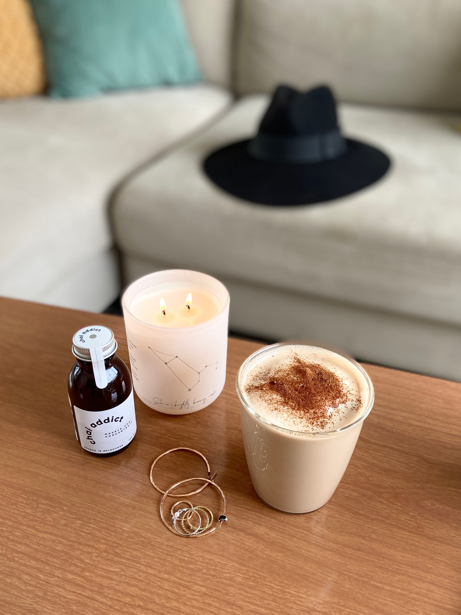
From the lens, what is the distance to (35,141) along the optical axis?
52.7 inches

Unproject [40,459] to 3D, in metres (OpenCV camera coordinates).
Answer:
(-0.18, 0.15, 0.53)

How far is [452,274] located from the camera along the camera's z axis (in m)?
1.03

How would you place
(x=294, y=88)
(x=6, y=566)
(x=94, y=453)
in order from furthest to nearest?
(x=294, y=88) > (x=94, y=453) > (x=6, y=566)

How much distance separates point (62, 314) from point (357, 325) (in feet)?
2.30

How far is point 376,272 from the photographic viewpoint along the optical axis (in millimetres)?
1083

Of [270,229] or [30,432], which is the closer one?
[30,432]

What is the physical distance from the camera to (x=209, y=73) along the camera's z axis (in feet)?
6.10

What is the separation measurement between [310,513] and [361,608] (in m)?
0.09

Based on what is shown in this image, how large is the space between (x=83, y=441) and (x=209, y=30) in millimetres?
1609

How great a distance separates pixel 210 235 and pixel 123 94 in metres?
0.80

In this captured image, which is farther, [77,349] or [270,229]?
[270,229]

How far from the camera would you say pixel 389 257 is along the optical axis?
41.9 inches

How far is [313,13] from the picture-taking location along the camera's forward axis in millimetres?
1603

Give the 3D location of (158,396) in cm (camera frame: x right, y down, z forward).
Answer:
(-7, 9, 56)

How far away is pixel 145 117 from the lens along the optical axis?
1565 millimetres

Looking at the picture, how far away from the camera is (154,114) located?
5.22 ft

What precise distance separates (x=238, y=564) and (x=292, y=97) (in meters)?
1.08

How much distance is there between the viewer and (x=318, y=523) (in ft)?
1.56

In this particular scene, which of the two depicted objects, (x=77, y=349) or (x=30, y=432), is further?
(x=30, y=432)

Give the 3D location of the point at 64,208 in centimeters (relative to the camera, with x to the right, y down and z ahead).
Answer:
(-34, -20, 115)

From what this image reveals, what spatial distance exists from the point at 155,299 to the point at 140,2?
1400mm

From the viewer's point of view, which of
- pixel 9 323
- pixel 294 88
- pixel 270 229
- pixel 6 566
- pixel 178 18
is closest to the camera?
pixel 6 566
